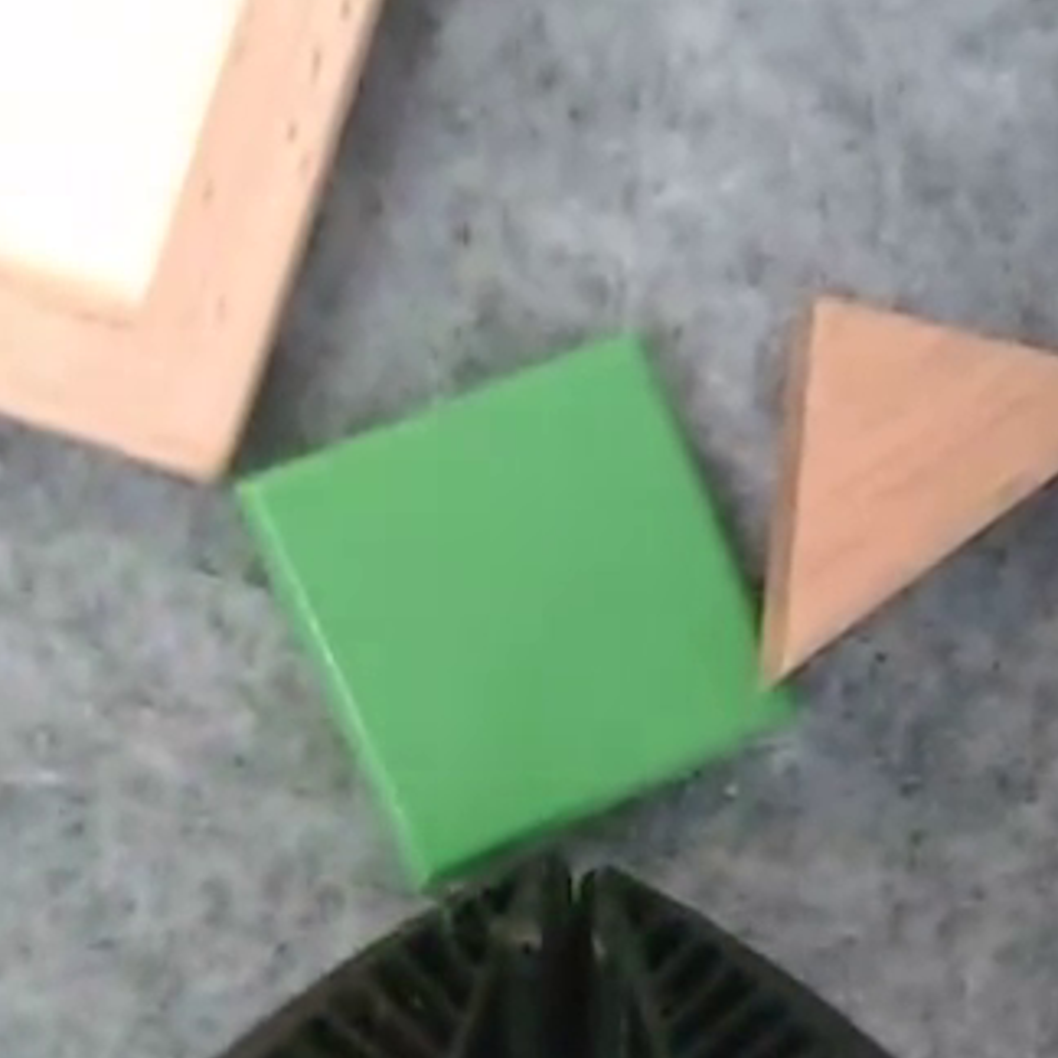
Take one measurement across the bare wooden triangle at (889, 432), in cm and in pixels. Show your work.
True size ~ 2.4 cm
Edges: (804, 316), (969, 540)
Size in pixels = sqrt((969 - 804)**2 + (540 - 316)**2) = 278 px
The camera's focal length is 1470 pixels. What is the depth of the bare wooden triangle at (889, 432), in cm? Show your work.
Distance from the camera = focal length * true size / size in pixels = 1470 * 2.4 / 278 = 12.7 cm
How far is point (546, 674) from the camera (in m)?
0.120
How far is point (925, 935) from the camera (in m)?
0.136
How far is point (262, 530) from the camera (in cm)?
11.5
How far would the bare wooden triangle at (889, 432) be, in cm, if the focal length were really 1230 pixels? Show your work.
Distance from the camera = focal length * true size / size in pixels = 1230 * 2.4 / 278 = 10.6 cm
